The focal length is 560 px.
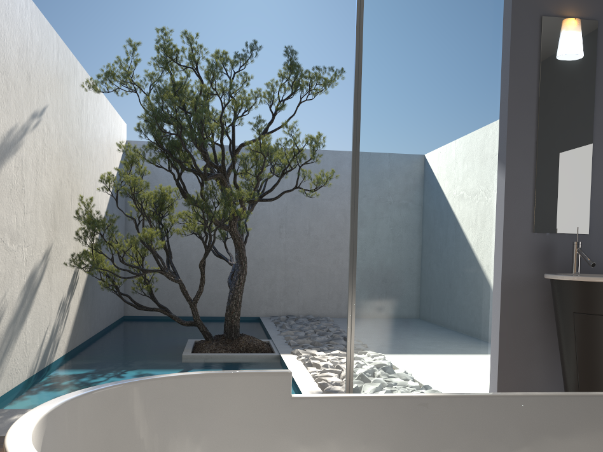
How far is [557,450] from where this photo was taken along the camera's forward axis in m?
1.67

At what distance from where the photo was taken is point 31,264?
14.8 ft

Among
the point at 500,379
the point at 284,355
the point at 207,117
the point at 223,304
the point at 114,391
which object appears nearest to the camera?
the point at 114,391

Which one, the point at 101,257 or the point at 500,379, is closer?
the point at 500,379

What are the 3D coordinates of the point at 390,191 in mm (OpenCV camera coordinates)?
(533, -202, 3390)

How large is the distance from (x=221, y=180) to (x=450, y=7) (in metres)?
3.30

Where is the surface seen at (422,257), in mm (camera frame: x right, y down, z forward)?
(731, 189, 3399)

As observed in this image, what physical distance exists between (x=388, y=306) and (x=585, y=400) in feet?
5.56

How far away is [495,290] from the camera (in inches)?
134

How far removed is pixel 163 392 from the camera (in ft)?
4.83

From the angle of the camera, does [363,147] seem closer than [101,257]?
Yes

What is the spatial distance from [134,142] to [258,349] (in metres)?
4.52

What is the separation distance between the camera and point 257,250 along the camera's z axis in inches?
359

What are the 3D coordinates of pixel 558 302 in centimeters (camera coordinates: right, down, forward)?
(136, 41, 298)

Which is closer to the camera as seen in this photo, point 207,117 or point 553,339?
point 553,339

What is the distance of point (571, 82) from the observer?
3.44m

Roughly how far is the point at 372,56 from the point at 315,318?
620cm

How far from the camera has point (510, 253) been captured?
335 cm

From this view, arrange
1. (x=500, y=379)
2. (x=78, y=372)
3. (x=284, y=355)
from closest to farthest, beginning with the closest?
(x=500, y=379) < (x=78, y=372) < (x=284, y=355)

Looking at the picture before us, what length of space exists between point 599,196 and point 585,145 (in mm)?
315

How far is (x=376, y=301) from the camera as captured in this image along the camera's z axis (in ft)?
11.0

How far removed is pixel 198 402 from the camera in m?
1.52

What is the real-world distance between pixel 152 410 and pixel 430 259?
2.30 metres
